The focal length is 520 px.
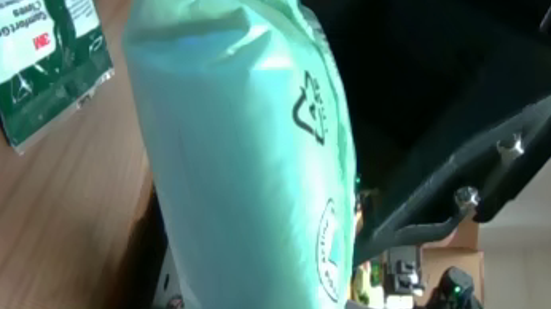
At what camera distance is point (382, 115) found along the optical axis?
0.550 feet

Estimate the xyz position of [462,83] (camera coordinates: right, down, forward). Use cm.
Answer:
(5.5, -2.1, 15.1)

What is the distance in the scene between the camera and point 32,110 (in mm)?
334

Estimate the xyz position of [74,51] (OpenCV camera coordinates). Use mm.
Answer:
(-144, -73, 374)

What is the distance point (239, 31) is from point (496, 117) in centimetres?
9.7

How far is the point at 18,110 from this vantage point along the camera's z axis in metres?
0.321

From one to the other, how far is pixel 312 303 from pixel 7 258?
12.07 inches

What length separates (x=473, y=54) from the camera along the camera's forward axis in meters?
0.147

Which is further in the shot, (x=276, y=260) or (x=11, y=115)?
(x=11, y=115)

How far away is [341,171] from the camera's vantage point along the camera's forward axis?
0.222ft

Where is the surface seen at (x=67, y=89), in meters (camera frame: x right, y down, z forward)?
(-0.147, -0.045, 0.368)

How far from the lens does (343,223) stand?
6.7 centimetres

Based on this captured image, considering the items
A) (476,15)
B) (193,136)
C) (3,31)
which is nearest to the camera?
(193,136)

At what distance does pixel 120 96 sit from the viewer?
0.448 meters

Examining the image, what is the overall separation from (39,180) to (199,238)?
1.050ft

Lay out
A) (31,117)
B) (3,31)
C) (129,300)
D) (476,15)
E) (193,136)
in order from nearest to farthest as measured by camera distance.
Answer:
(193,136)
(476,15)
(3,31)
(31,117)
(129,300)

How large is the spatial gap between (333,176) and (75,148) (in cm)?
35.4

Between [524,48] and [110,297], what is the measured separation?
36.9 cm

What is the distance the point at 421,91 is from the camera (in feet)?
0.525

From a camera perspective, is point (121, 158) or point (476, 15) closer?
point (476, 15)

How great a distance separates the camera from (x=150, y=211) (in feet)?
1.601

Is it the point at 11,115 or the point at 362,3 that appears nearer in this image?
the point at 362,3

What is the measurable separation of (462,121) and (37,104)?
289mm
